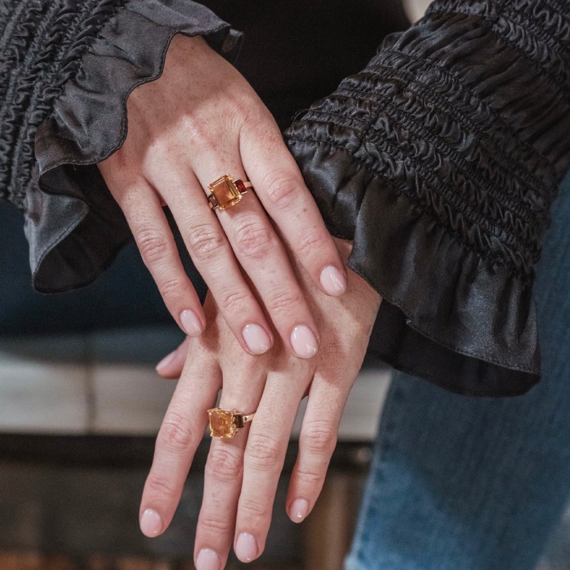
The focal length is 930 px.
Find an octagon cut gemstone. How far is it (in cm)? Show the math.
Pixel: (225, 192)
Endpoints: (218, 178), (232, 205)
Span in the image = sqrt((232 - 218)^2 + (205 - 178)^2) = 30 px
True span: about 1.4 cm
Distance from the camera = focal length * true span / span in the image = 930 * 1.4 / 30 = 43.4 cm
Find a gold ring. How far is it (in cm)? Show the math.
Pixel: (226, 422)
Endpoints: (209, 425), (252, 418)
Span in the image = sqrt((252 - 209)^2 + (425 - 418)^2) = 44 px
True span: about 2.0 cm
Distance from the camera = focal length * true span / span in the image = 930 * 2.0 / 44 = 42.3 cm
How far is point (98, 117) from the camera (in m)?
0.411
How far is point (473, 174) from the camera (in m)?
0.434
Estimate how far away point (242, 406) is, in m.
0.430
